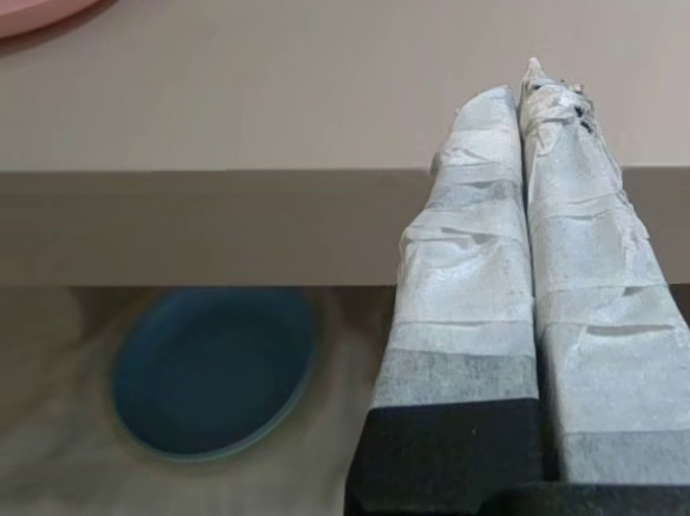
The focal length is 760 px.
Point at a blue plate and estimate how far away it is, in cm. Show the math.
Pixel: (212, 370)
Endpoints: (111, 373), (308, 373)
Span in pixels = 308 - 111 = 197 px
True span ≈ 18.4 cm
Distance from the camera = focal length · true span / span in pixels = 760 · 18.4 / 197 = 71.0 cm
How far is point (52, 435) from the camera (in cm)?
66.6
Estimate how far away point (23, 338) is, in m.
0.72
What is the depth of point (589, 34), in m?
0.38
